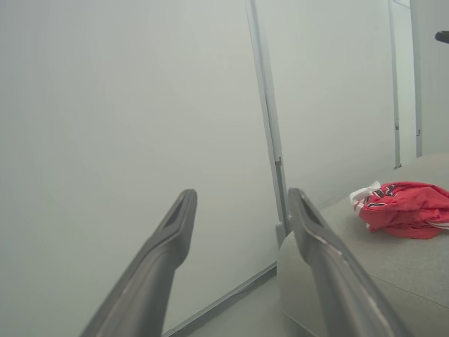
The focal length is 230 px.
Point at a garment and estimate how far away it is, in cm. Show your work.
Position in the image: (409, 208)
Edge pixels: (408, 181), (408, 237)
Size in pixels = 237 - 181 = 56 px
Actual size ≈ 11.5 cm
Distance from the camera = focal length * actual size / size in pixels = 230 * 11.5 / 56 = 47.2 cm
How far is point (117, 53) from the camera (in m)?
0.500
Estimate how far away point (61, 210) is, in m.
0.468
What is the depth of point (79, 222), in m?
0.489
